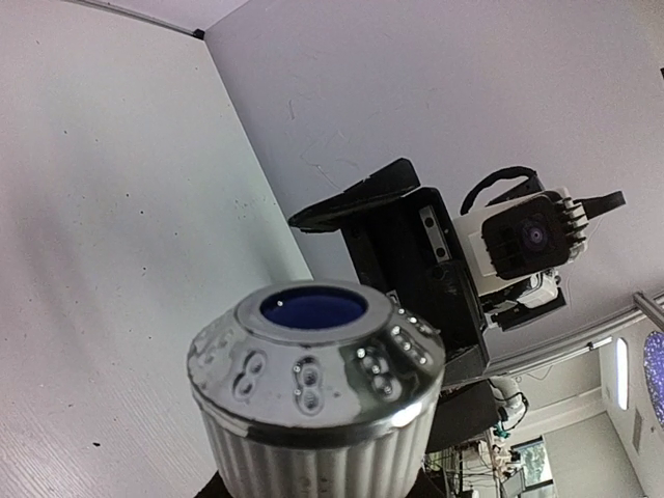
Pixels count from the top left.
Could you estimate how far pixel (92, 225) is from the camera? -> Approx. 34.0 cm.
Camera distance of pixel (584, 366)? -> Approx. 391.9 cm.
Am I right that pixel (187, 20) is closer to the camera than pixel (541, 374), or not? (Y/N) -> Y.
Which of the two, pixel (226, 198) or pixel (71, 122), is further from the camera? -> Pixel (226, 198).
